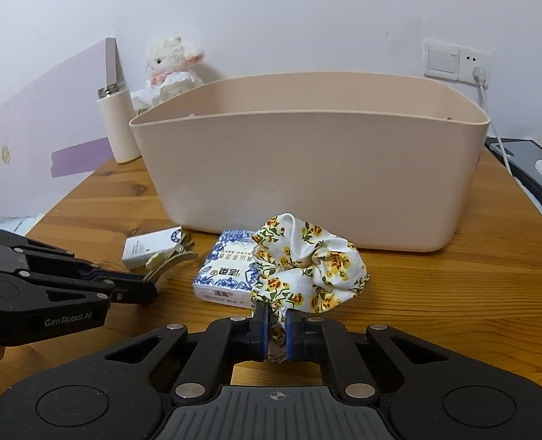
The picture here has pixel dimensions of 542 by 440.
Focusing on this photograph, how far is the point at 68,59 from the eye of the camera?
611mm

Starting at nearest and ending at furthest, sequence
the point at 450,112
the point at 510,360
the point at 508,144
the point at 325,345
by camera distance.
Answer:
the point at 325,345
the point at 510,360
the point at 450,112
the point at 508,144

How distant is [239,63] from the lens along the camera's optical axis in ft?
2.020

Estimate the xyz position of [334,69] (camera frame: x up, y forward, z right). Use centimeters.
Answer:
(34.5, 57.9, 14.1)

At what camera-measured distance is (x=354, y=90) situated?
0.317 metres

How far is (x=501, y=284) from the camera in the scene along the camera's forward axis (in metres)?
0.174

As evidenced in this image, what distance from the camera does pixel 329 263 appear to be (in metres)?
0.130

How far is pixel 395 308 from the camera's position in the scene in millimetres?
179

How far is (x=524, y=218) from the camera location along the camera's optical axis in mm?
232

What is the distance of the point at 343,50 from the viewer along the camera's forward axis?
54.9cm

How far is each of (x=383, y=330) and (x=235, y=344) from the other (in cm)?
4.9

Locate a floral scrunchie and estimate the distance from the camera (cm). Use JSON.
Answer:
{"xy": [310, 268], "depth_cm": 13.2}

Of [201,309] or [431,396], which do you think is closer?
[431,396]

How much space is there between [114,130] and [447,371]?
55.3 centimetres

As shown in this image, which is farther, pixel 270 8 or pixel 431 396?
pixel 270 8

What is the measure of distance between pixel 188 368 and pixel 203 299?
14.3cm

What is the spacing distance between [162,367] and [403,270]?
0.191 meters

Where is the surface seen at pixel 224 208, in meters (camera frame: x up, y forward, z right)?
(0.009, 0.231, -0.038)
